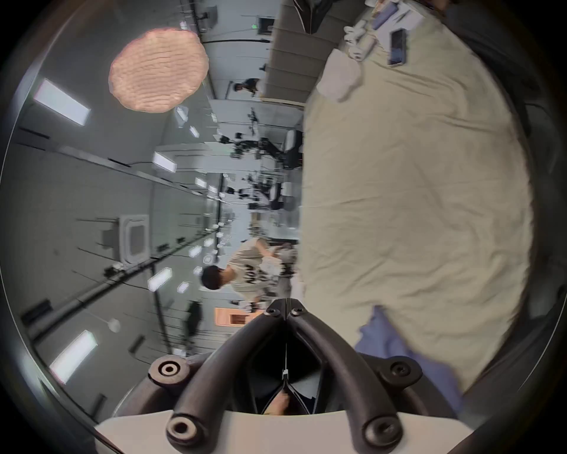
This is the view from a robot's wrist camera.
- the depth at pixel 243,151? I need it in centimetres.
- roughly 273.1 centimetres
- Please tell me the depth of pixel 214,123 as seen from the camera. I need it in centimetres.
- roughly 284.3 centimetres
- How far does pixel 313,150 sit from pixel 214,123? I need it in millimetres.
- roughly 3188 millimetres
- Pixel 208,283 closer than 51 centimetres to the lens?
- no
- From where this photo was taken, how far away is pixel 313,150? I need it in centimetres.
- roughly 71.9 centimetres
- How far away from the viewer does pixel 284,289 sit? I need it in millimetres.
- roughly 1389 millimetres
